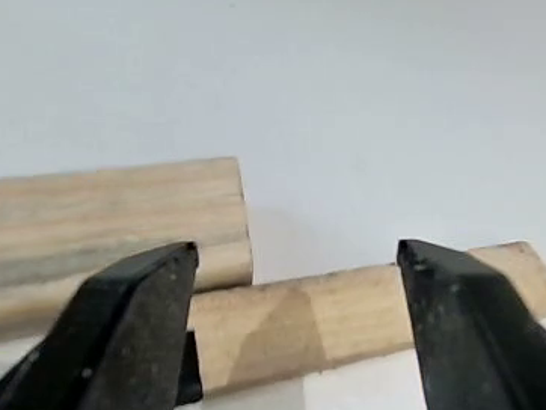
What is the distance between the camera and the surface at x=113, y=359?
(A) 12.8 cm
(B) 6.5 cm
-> B
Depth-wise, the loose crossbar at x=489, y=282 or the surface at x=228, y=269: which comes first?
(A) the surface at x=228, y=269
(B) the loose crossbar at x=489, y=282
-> B
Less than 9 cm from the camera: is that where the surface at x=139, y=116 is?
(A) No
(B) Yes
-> A
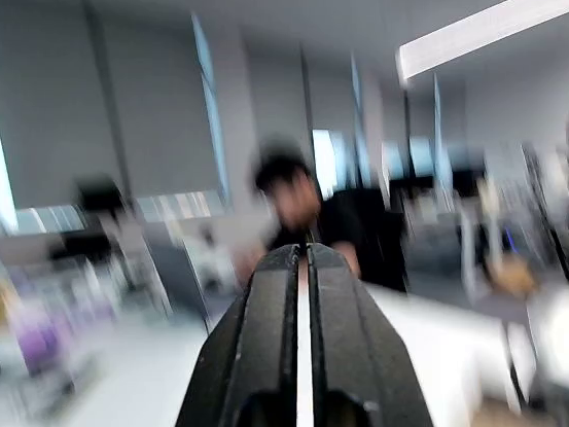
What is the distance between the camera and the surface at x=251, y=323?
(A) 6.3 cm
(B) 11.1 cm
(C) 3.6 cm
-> A
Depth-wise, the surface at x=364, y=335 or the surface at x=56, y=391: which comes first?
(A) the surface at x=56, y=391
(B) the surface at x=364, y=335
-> B
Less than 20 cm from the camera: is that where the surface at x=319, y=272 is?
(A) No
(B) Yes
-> B
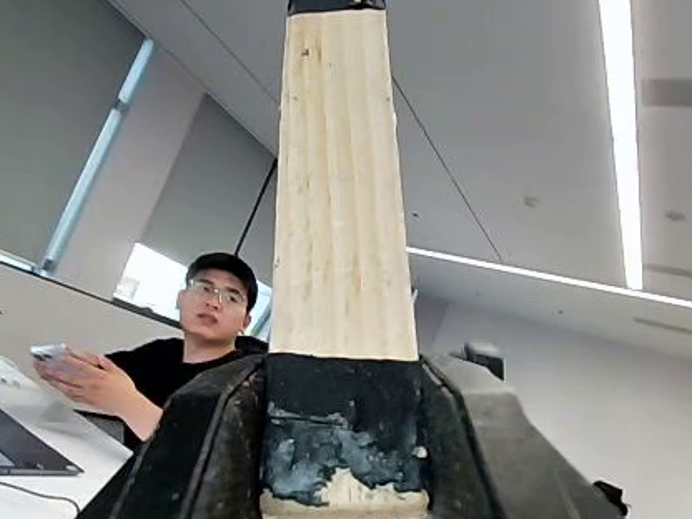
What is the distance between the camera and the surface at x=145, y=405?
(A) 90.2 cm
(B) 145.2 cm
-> A
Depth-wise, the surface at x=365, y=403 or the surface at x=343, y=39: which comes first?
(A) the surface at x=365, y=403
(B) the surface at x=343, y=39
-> A
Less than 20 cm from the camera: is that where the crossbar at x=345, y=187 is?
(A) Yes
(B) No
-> A
